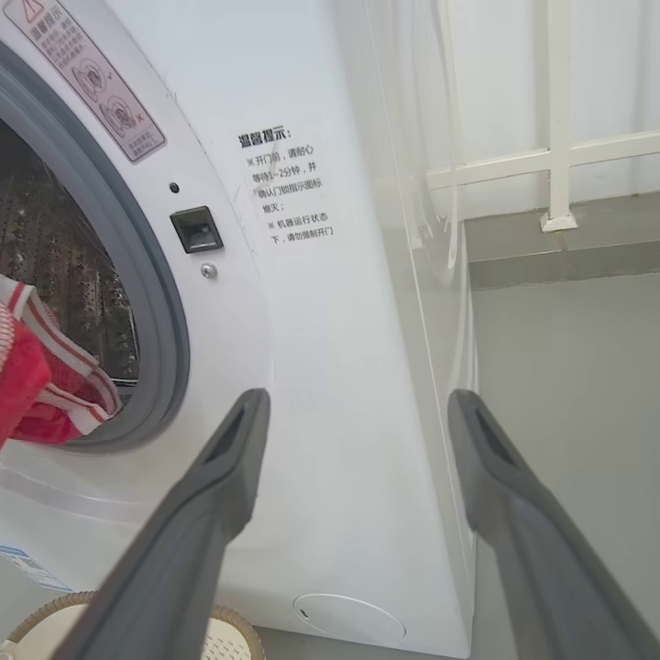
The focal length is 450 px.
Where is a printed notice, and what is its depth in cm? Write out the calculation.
Pixel: (281, 157)
Edges: (275, 126), (303, 244)
Size in the image = √((303 - 275)² + (244 - 126)²) = 121 px
Actual size ≈ 4.6 cm
Depth = focal length · actual size / size in the image = 450 · 4.6 / 121 = 17.1 cm
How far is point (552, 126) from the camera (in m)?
0.81
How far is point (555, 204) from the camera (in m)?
0.89
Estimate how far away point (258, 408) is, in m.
0.10
